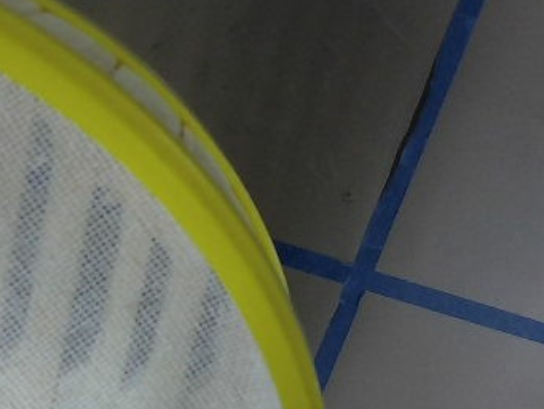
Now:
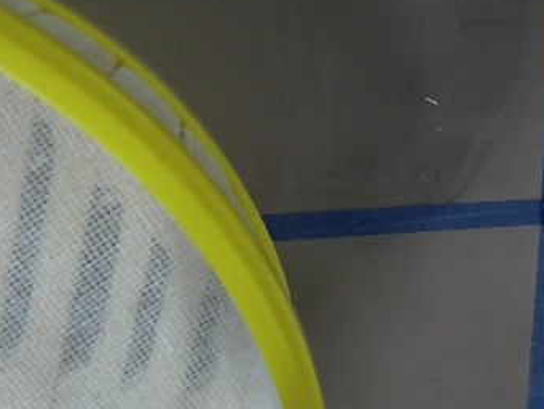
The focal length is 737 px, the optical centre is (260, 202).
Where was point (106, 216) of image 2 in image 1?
moved
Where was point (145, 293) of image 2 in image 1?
moved
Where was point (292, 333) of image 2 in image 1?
moved
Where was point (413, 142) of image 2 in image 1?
out of view
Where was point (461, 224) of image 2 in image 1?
out of view
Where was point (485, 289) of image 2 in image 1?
out of view
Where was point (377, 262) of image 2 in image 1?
out of view
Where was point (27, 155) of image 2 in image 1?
moved
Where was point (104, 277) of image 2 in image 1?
moved
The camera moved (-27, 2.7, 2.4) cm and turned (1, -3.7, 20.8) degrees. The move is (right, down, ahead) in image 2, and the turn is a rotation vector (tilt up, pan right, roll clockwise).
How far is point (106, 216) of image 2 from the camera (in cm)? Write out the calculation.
Match in image 1: it moved, so can't triangulate
Depth ~ 15.1 cm
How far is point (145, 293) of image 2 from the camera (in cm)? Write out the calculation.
Match in image 1: it moved, so can't triangulate
Depth ~ 15.6 cm
